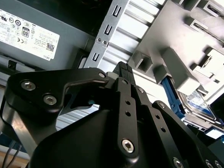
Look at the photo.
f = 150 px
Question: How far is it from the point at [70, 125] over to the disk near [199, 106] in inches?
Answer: 12.1 inches.

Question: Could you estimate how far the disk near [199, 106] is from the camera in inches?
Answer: 12.0 inches.

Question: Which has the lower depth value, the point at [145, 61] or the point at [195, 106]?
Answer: The point at [195, 106].

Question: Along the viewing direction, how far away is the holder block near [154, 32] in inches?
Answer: 13.2 inches.

